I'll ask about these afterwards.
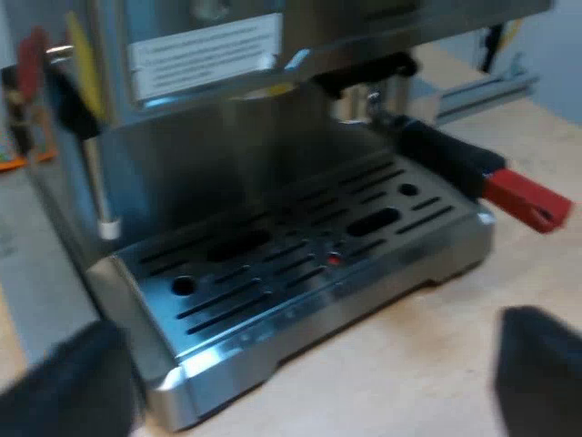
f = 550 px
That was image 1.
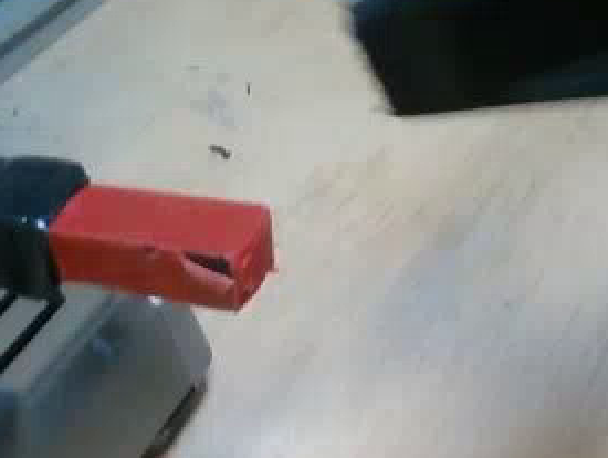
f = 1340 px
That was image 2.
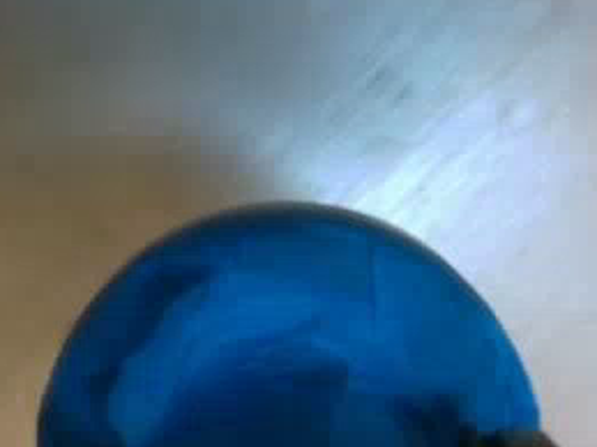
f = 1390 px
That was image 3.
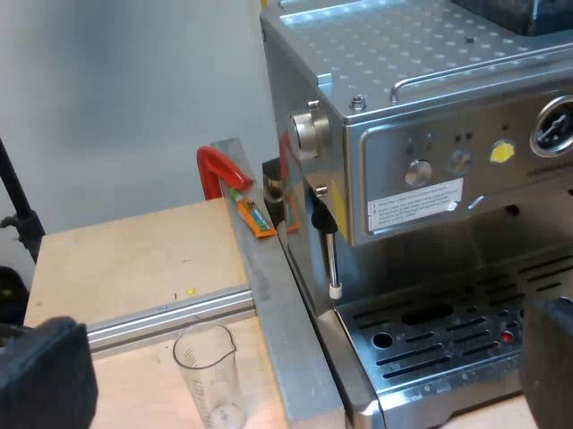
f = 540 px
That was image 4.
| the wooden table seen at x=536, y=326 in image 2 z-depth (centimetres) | 51 |
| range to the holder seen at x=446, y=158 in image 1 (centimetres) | 35 |
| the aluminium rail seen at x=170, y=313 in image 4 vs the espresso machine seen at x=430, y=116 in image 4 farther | aluminium rail |
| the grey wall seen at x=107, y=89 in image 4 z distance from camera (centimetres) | 114 |
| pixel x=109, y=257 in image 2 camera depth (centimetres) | 30 |
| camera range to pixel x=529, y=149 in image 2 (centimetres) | 60 |
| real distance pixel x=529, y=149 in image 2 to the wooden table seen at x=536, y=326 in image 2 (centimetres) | 12 |
